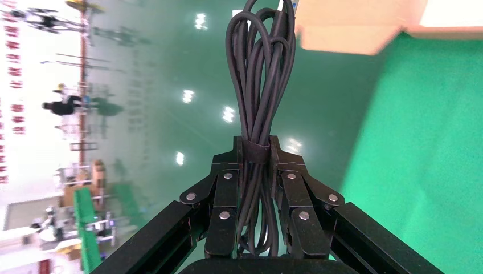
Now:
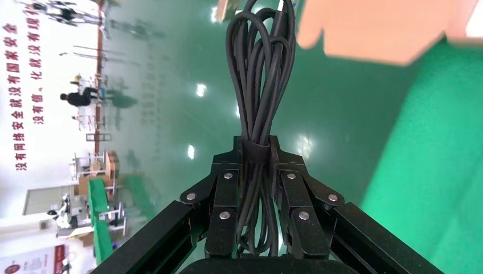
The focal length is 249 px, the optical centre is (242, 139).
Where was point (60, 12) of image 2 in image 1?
[41, 19]
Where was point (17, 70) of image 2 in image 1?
out of view
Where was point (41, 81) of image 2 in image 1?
[21, 91]
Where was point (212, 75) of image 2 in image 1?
[200, 80]
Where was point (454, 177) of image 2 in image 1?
[418, 157]
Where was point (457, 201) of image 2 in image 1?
[421, 178]
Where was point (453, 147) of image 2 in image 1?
[416, 130]
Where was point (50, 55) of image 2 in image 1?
[31, 63]
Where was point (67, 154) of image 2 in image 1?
[51, 165]
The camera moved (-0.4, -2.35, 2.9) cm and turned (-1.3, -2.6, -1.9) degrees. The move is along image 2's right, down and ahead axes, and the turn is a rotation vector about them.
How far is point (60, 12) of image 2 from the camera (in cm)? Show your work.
Same point in image 1: (41, 19)
Lens distortion: small
Corrected for the turn = (41, 19) rotated by (1.3, 2.6, 1.9) degrees = (61, 10)
Parallax in y = 10 - 12 = -2 px, too small to triangulate
Depth: about 421.3 cm
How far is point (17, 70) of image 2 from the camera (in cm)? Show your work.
Same point in image 1: out of view, so can't triangulate
Depth: about 414.3 cm
